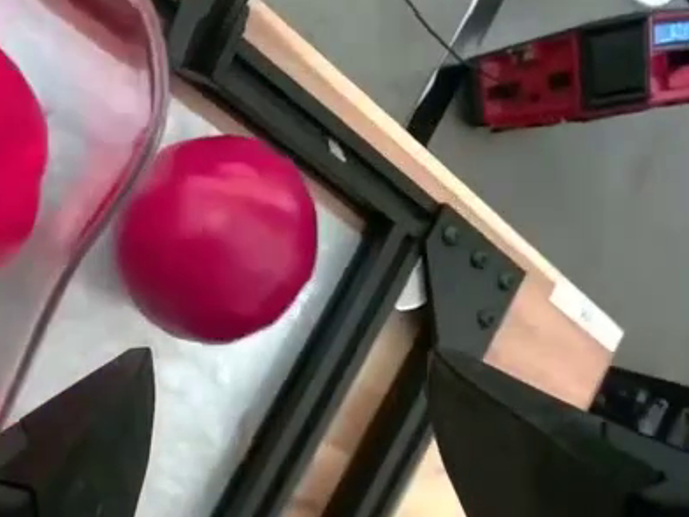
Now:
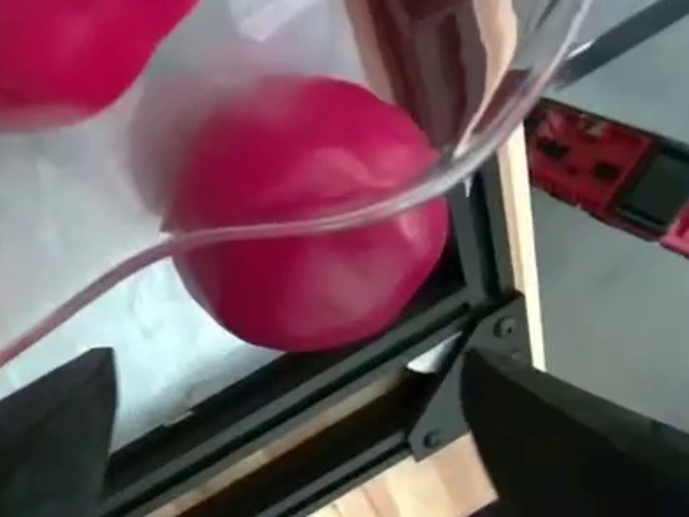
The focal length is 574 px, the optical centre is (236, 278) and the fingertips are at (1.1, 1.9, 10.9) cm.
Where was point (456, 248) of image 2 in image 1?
[369, 203]
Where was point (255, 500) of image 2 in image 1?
[355, 487]
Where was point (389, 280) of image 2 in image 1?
[289, 240]
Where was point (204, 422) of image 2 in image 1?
[262, 444]
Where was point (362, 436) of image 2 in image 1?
[409, 386]
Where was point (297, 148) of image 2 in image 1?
[175, 193]
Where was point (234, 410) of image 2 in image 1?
[280, 420]
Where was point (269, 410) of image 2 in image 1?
[306, 403]
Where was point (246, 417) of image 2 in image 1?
[291, 419]
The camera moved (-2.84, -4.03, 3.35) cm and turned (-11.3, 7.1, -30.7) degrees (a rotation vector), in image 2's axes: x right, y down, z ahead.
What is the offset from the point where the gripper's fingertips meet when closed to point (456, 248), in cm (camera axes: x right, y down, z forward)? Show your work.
Same point in image 1: (369, 203)
Lens distortion: small
With the camera's turn undone = (369, 203) rotated by (11.3, -7.1, 30.7) degrees = (351, 154)
Parallax in x = 351 - 456 = -105 px
Pixels from centre = 351 - 236 = 115 px
Depth = (focal length * move right - pixels from centre * move ahead) / parallax = (574 * (-2.84) - 115 * 3.35) / (-105) = (-1630.16 - 385.25) / (-105) = -2015.41 / (-105) = 19.2 cm
Right of the camera = (x - centre x) * depth / focal length = (456 - 236) * 19.2 / 574 = 7.4 cm
Down from the camera = (y - centre y) * depth / focal length = (248 - 278) * 19.2 / 574 = -1.0 cm
Offset = (right, down, depth) - fingertips = (7.4, -1.0, 19.2) - (1.1, 1.9, 10.9) = (6.3, -2.9, 8.3) cm
Is that point where the fingertips would close? no
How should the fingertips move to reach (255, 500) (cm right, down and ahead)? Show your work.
Same point in image 1: (355, 487)
Lens distortion: small
With the camera's turn undone = (355, 487) rotated by (11.3, -7.1, 30.7) degrees = (194, 381)
Parallax in y = 381 - 500 = -119 px
Pixels from centre = 381 - 278 = 103 px
Depth = (focal length * move down - pixels from centre * move ahead) / parallax = (574 * (-4.03) - 103 * 3.35) / (-119) = (-2313.22 - 345.05) / (-119) = -2658.27 / (-119) = 22.3 cm
Right of the camera = (x - centre x) * depth / focal length = (255 - 236) * 22.3 / 574 = 0.7 cm
Down from the camera = (y - centre y) * depth / focal length = (500 - 278) * 22.3 / 574 = 8.6 cm
Offset = (right, down, depth) - fingertips = (0.7, 8.6, 22.3) - (1.1, 1.9, 10.9) = (-0.4, 6.7, 11.4) cm
Is that point where the fingertips would close? no
